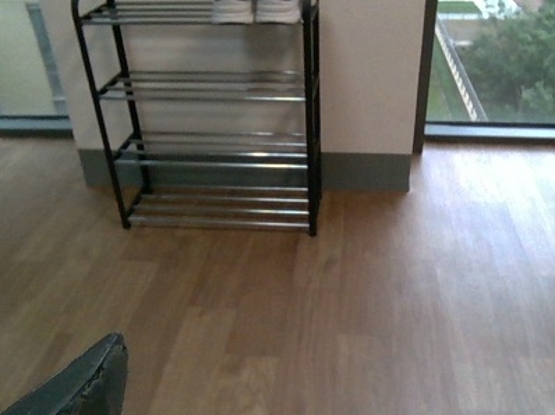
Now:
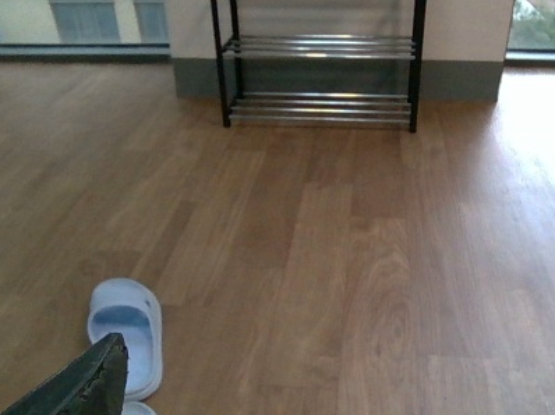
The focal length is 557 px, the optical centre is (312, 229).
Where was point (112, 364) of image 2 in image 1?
on the gripper
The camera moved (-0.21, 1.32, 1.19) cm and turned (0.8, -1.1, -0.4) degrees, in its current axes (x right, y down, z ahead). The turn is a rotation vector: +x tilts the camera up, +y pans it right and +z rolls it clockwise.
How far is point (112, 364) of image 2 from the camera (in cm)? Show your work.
Same point in image 1: it moves with the camera, so can't triangulate
Estimated depth ≈ 9.1 cm
